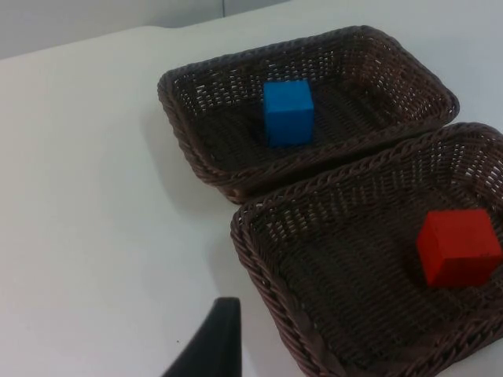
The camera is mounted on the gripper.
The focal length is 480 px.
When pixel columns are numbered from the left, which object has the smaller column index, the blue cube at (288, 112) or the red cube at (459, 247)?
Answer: the blue cube
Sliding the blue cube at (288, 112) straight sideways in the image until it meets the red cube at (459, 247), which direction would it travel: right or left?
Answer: right
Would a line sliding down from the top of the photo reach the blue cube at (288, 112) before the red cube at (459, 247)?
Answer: yes
